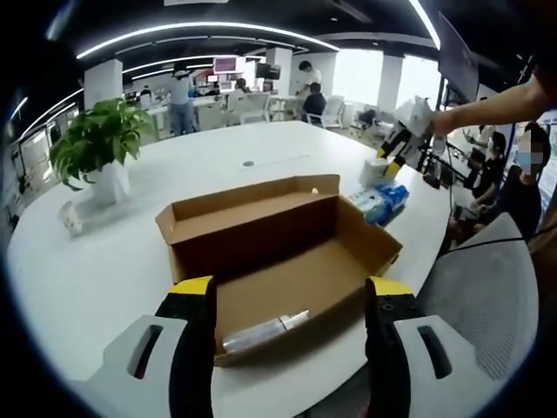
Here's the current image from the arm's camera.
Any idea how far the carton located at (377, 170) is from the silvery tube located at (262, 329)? Close to 37.8 cm.
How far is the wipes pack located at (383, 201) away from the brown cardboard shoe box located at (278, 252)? approx 25.0 cm
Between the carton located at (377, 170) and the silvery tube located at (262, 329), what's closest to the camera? I'd say the silvery tube.
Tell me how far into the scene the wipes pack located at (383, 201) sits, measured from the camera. 36.8 cm or so.
